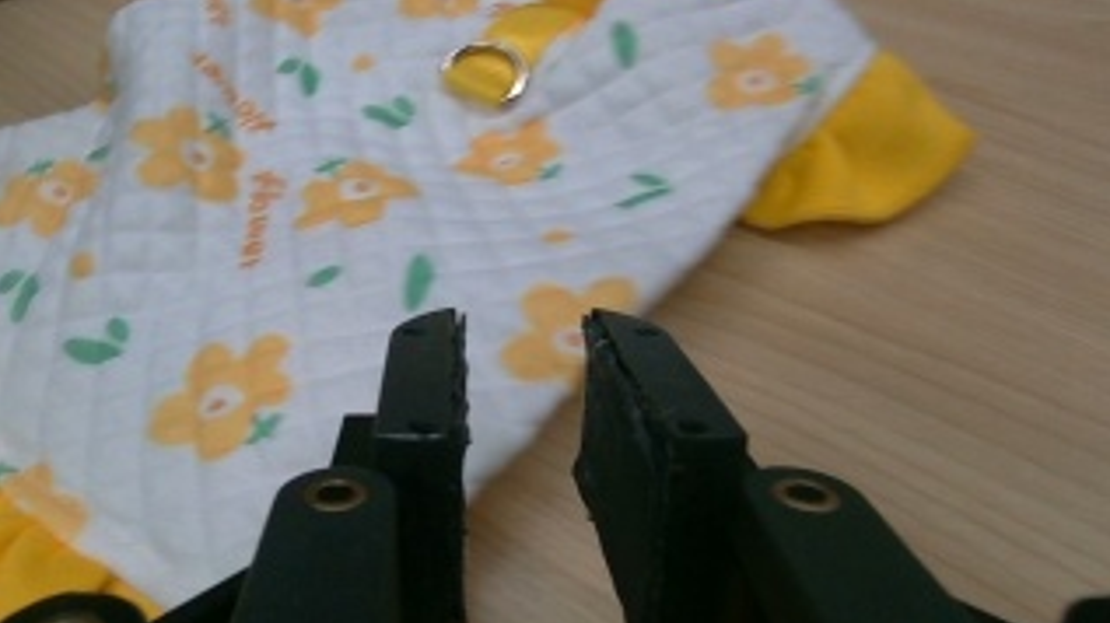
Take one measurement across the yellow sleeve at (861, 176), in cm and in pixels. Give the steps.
True size ≈ 2.8 cm
Edge pixels: (815, 135), (901, 211)
Size in the image = √((901 − 815)² + (211 − 135)²) = 115 px
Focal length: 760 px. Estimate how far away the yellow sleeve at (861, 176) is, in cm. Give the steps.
Depth = focal length × true size / size in the image = 760 × 2.8 / 115 = 18.5 cm
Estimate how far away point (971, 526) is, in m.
0.140
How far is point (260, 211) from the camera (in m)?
0.189
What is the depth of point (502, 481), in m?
0.154
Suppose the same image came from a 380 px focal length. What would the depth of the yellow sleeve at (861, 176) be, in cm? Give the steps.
Depth = focal length × true size / size in the image = 380 × 2.8 / 115 = 9.3 cm
